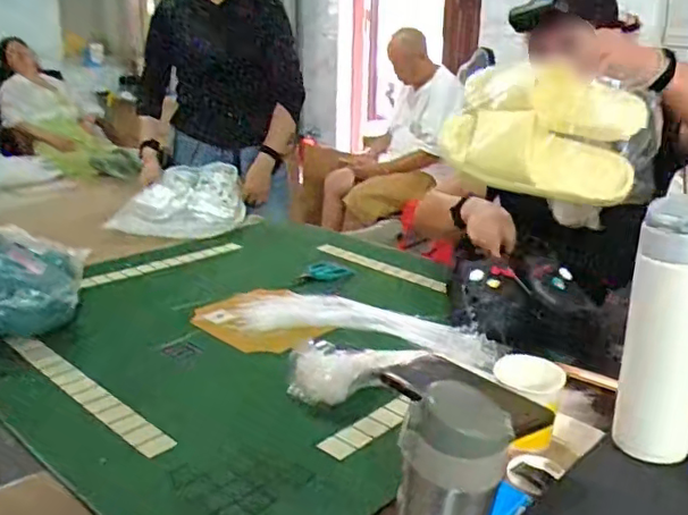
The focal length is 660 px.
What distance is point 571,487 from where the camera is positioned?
0.550 m

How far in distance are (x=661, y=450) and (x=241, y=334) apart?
2.090ft

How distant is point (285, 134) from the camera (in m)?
1.795

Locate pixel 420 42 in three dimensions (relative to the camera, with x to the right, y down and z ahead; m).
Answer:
(0.311, -0.874, 2.664)

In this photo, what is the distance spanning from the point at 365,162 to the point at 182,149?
1.220m

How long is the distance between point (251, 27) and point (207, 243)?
0.697m

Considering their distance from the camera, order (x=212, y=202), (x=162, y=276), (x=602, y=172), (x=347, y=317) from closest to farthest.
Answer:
(x=602, y=172) < (x=347, y=317) < (x=162, y=276) < (x=212, y=202)

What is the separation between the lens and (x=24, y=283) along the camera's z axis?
38.20 inches

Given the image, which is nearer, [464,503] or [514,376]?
[464,503]

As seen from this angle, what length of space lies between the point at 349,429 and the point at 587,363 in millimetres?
459

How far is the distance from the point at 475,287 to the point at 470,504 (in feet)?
2.094

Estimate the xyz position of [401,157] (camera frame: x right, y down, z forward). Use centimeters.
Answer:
(24.4, -42.7, 278.4)

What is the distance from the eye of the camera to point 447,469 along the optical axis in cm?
44.0

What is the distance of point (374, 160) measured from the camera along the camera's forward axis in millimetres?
2957

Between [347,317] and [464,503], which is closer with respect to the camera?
[464,503]

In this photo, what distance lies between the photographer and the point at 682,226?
0.520 m

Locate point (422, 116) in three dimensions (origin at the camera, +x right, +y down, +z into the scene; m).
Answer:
(0.319, -0.571, 2.649)

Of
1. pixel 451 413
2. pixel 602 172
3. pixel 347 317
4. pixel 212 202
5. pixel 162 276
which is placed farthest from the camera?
pixel 212 202

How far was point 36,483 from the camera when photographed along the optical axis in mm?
696

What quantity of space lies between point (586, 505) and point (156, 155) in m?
1.556

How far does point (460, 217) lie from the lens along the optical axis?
1.235m

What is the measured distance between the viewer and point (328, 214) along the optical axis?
2.864m
